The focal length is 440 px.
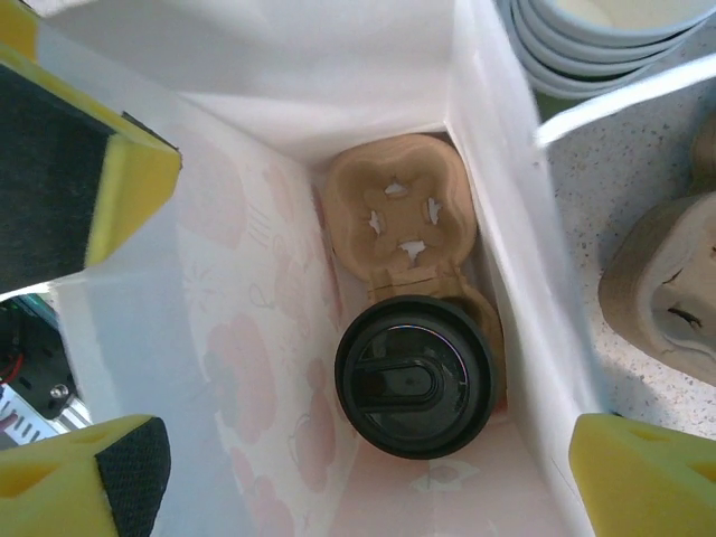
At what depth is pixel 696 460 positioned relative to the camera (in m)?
0.068

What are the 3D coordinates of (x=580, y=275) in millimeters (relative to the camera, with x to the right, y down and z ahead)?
(174, 2, 343)

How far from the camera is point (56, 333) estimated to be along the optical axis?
1.364 feet

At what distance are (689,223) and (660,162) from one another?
115mm

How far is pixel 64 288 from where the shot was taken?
11.2 cm

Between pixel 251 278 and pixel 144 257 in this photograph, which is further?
pixel 251 278

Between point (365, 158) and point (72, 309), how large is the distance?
9.53 inches

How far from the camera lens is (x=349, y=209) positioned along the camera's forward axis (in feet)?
1.116

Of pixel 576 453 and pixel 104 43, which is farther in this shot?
pixel 104 43

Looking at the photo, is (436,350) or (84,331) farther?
(436,350)

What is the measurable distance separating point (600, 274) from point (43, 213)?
0.355m

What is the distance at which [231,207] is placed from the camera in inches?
7.77

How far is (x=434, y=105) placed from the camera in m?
0.245

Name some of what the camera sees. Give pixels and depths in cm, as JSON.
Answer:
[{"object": "takeout coffee", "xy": [416, 378], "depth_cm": 22.9}, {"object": "bag", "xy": [336, 67], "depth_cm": 17.0}]

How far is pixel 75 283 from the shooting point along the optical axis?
115 millimetres

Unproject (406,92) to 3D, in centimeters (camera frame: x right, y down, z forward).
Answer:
(2.3, -9.0, 21.7)

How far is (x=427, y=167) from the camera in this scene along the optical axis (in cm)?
32.3

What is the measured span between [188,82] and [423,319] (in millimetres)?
150
